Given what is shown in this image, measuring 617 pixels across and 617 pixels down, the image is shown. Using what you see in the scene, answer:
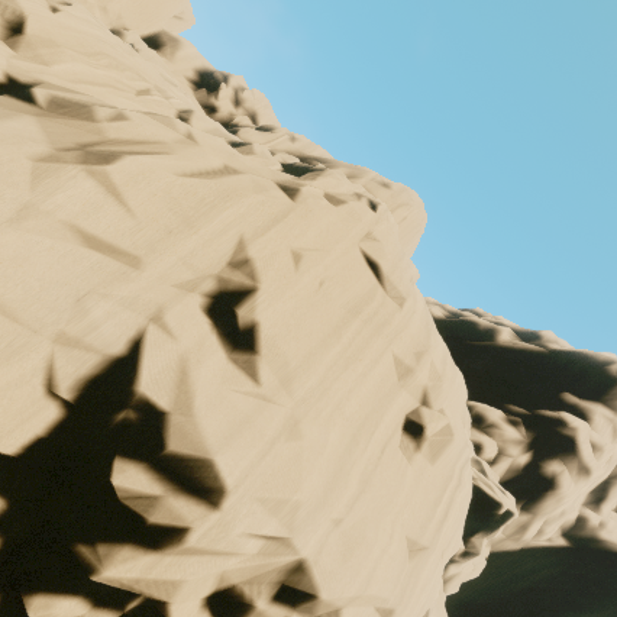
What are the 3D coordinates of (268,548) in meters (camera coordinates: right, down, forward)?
(-0.73, 4.35, 7.92)

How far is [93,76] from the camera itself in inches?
482

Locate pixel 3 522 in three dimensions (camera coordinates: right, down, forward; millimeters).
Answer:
(-4716, 3301, 6720)

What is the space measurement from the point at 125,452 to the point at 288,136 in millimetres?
22116

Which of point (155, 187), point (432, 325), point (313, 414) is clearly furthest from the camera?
point (432, 325)

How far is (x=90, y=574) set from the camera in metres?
6.58

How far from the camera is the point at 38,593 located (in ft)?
21.8

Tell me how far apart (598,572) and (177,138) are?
33.1 metres

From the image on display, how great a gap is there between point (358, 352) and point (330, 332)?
0.97 metres

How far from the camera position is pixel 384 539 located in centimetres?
947

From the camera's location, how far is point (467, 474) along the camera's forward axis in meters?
13.4

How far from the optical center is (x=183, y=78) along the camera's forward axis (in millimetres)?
32150

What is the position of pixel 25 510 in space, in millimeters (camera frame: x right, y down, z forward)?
(-4516, 3221, 6958)

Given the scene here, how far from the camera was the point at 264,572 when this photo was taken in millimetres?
7917

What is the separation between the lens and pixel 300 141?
26288mm

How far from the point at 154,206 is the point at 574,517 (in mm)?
30084

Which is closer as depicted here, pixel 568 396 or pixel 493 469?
pixel 493 469

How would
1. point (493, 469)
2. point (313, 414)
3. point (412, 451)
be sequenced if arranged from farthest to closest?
1. point (493, 469)
2. point (412, 451)
3. point (313, 414)

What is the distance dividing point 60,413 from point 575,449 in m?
25.9

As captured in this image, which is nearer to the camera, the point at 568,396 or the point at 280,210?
the point at 280,210

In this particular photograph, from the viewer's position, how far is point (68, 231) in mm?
7237

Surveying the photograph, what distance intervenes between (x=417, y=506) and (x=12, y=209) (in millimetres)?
10133

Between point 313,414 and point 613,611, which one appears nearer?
point 313,414
